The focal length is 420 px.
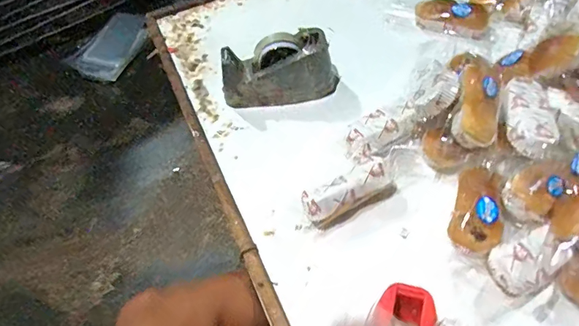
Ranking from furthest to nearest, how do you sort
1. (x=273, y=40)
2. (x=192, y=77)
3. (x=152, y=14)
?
(x=152, y=14) → (x=192, y=77) → (x=273, y=40)

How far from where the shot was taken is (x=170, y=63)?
0.871 meters

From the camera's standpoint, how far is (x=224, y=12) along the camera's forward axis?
940 millimetres

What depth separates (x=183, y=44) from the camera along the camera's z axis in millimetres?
899

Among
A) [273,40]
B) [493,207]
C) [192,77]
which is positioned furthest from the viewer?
[192,77]

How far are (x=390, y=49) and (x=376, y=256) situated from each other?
49.4 centimetres

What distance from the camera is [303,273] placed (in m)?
0.604

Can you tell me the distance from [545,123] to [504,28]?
0.303 meters

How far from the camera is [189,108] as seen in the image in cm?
78.8

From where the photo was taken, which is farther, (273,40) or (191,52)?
(191,52)

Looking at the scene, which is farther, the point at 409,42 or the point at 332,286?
the point at 409,42

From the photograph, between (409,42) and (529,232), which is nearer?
(529,232)

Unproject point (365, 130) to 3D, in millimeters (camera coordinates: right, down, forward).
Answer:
(122, -52, 668)

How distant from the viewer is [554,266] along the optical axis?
522mm

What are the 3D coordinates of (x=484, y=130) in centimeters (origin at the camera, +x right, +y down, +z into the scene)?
(28.9, -4.8, 62.0)

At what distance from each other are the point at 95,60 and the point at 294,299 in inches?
35.09

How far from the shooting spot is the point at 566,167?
1.875ft

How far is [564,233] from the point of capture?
1.745 feet

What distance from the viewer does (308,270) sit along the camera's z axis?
0.606m

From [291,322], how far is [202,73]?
517mm

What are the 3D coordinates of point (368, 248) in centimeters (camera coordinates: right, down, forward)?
(11.7, 12.6, 61.7)

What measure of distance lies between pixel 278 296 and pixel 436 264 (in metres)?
0.226

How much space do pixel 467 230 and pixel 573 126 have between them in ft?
0.795
